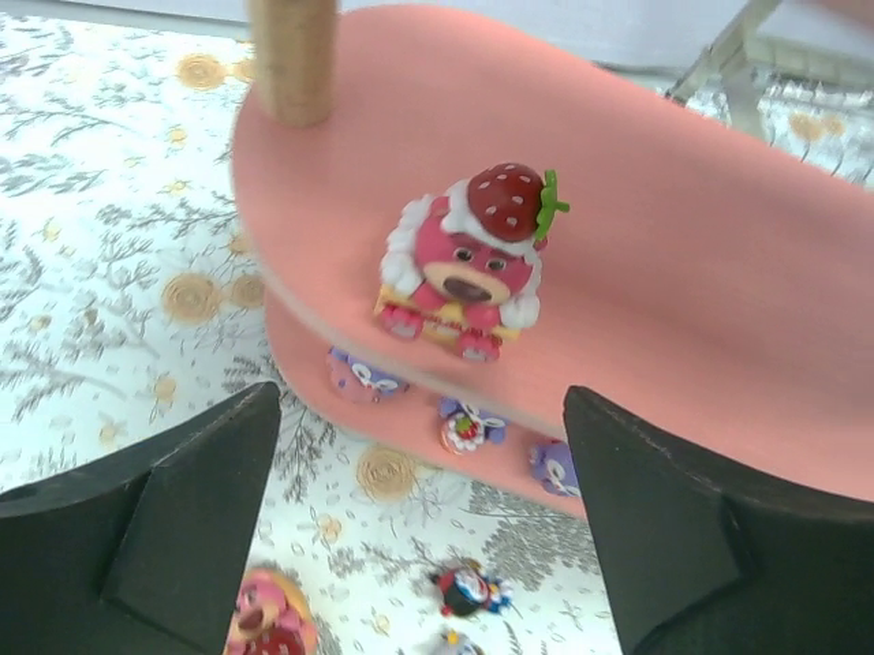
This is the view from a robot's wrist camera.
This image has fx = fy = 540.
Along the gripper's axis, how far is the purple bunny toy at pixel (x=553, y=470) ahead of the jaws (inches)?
2.4 inches

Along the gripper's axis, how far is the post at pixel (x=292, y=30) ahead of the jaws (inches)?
3.9 inches

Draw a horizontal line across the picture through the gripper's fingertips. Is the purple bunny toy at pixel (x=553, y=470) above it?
No

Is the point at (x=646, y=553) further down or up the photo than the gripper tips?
Down

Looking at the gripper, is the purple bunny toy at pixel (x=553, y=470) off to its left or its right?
Right

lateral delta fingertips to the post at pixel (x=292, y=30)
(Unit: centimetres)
Left: 4.2 centimetres

